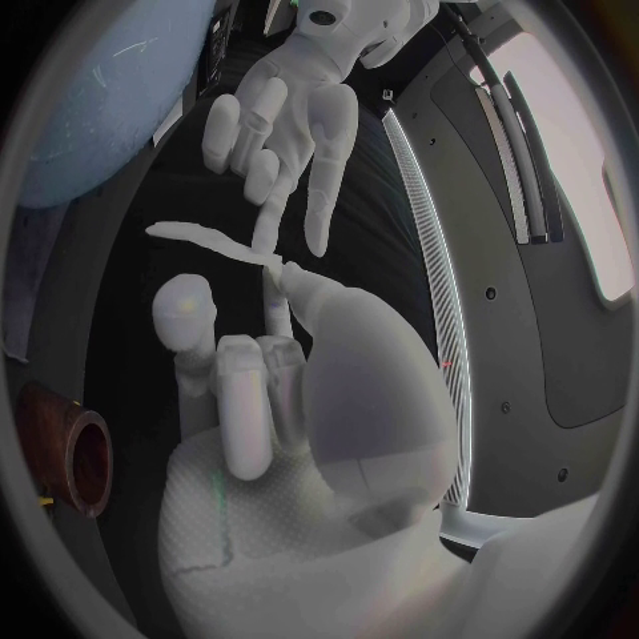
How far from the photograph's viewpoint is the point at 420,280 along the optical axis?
3.710 ft

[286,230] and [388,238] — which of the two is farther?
[388,238]

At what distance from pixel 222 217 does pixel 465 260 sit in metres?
1.495

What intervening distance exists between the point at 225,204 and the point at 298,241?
311 mm

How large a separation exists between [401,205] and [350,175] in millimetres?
557

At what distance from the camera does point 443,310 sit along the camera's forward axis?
102.7 cm

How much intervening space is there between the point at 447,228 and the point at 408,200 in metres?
0.440

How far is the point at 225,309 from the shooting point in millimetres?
511

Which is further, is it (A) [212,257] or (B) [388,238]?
(B) [388,238]

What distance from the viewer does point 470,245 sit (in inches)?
38.45

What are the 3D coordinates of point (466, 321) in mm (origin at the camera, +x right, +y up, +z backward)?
(1032, -14, -963)

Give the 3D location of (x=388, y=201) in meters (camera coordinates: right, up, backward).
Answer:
(0.551, 0.706, -1.175)

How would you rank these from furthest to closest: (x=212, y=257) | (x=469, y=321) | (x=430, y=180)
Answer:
(x=430, y=180), (x=469, y=321), (x=212, y=257)

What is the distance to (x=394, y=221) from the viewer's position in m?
1.144

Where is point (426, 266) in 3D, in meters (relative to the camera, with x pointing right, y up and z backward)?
(0.844, 0.314, -1.179)

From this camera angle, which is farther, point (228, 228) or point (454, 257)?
point (454, 257)

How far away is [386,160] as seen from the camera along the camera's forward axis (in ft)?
4.702

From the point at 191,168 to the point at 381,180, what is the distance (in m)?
1.315

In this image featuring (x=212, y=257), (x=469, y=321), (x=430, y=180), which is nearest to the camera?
(x=212, y=257)

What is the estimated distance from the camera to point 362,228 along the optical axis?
0.927 m

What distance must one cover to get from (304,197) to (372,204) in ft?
1.736

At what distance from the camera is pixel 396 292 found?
946mm

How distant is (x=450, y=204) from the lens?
1123 mm
